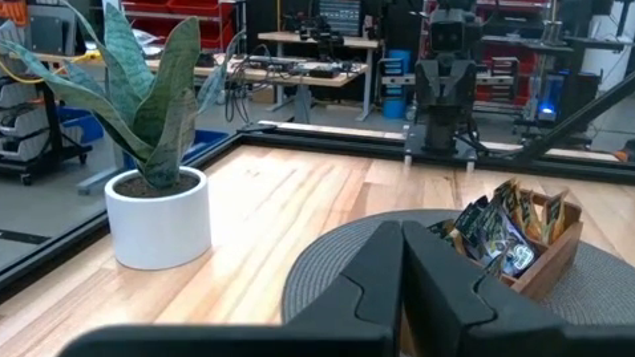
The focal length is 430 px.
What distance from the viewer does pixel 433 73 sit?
0.551 m

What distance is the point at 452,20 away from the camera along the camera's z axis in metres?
0.552

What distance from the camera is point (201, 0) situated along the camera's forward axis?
4.803 metres

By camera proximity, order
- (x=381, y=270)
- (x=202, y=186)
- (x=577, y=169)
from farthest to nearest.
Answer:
(x=577, y=169), (x=202, y=186), (x=381, y=270)

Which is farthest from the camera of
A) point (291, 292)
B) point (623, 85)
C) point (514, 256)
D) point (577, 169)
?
point (577, 169)

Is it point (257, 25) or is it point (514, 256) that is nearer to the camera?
point (514, 256)

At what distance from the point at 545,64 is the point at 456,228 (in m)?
4.049

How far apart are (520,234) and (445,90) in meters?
0.229

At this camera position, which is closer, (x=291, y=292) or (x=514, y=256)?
(x=514, y=256)

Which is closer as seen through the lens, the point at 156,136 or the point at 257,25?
the point at 156,136

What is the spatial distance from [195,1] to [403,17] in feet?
7.470

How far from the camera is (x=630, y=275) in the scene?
16.50 inches

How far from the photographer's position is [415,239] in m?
0.092

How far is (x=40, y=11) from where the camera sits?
260.8cm

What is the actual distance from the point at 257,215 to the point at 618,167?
0.616 m

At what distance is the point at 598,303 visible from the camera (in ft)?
1.239

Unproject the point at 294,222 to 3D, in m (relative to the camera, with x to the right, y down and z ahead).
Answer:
(-0.027, 0.053, 0.535)

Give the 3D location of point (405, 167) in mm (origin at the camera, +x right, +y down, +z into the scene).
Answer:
(152, -18, 725)

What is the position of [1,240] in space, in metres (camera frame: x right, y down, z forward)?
(-1.520, 0.301, 2.251)

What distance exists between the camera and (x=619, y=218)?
55.2cm

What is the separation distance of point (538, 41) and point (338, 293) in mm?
4455

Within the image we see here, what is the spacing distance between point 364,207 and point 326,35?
3.963 meters

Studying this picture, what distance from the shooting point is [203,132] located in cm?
331.7
